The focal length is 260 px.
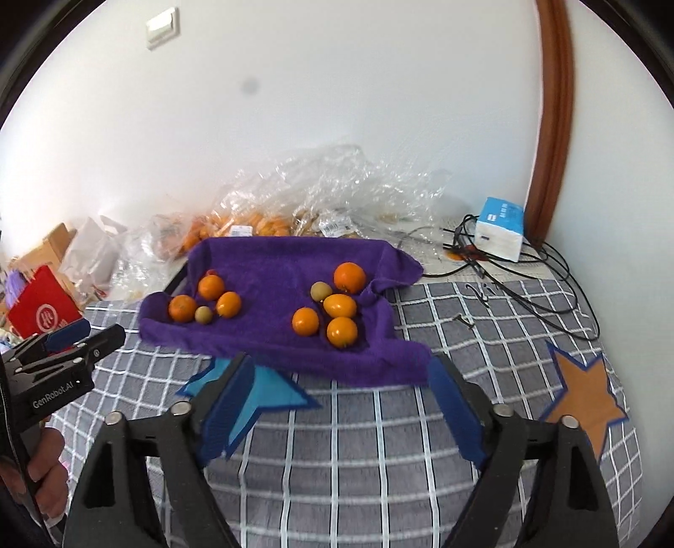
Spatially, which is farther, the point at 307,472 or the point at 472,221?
the point at 472,221

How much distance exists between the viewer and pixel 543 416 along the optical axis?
18.9cm

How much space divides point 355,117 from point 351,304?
0.35 meters

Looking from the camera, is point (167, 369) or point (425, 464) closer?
point (425, 464)

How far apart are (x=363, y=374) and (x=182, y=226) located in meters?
0.45

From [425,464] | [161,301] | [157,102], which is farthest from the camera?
[157,102]

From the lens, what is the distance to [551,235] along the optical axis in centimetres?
44.3

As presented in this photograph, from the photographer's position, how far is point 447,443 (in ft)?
0.64

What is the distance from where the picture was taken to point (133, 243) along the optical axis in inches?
15.36

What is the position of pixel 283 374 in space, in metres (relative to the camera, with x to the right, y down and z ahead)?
(-0.064, 0.096, 0.268)

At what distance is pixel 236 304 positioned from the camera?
0.32m

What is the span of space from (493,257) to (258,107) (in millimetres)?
512

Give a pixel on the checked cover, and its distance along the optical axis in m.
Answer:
(379,442), 0.207 m

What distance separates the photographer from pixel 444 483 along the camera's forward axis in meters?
0.17

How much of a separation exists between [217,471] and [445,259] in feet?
1.39

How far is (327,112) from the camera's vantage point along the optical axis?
0.40m

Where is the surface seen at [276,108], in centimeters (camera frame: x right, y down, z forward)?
(-12.3, -33.5, 39.3)

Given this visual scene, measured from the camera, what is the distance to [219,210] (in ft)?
1.50
